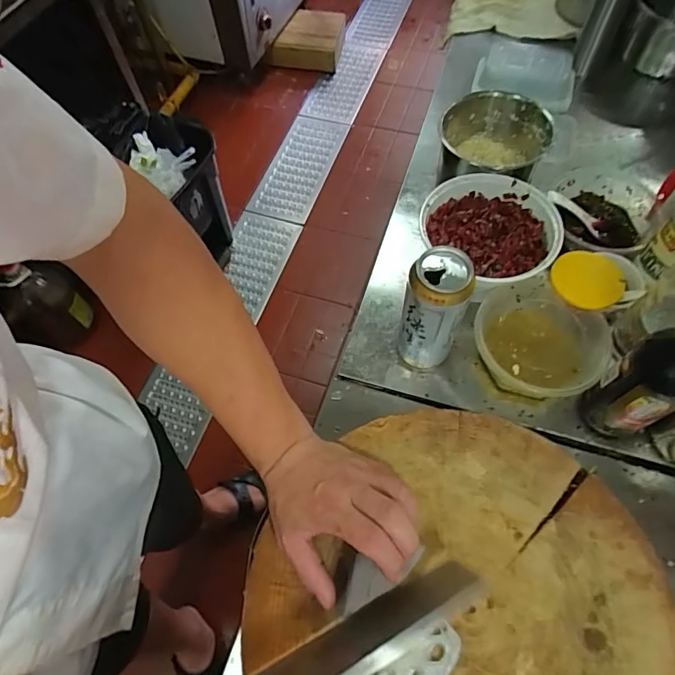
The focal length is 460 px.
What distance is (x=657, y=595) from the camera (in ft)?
1.290

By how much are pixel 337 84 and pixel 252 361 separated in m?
2.121

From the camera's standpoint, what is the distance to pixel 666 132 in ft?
2.643

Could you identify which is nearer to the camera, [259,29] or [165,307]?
[165,307]

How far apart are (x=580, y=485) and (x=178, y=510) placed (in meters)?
0.626

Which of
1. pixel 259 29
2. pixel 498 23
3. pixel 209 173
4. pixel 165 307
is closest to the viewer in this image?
pixel 165 307

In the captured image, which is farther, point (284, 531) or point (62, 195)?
point (284, 531)

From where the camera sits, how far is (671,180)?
577 millimetres

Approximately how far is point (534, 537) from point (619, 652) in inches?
3.96

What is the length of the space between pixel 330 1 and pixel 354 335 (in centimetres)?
245.8

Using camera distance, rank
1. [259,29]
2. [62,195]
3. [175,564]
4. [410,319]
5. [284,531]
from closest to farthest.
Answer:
[62,195] → [284,531] → [410,319] → [175,564] → [259,29]

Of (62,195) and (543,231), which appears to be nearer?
(62,195)

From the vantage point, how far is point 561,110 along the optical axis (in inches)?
30.33

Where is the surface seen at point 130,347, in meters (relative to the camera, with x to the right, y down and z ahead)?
(-0.669, 0.033, 1.488)

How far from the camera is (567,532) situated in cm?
42.2

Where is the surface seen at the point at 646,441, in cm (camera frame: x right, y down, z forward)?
(34.7, 11.7, 51.8)

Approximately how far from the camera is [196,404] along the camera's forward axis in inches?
55.84

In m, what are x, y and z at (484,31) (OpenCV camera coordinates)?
(0.287, -0.598, 0.899)

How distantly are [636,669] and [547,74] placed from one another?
0.803m

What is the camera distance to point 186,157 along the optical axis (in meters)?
1.365

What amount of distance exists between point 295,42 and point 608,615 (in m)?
2.447

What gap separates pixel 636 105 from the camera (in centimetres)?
86.7

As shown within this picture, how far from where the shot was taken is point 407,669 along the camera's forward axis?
0.373 m
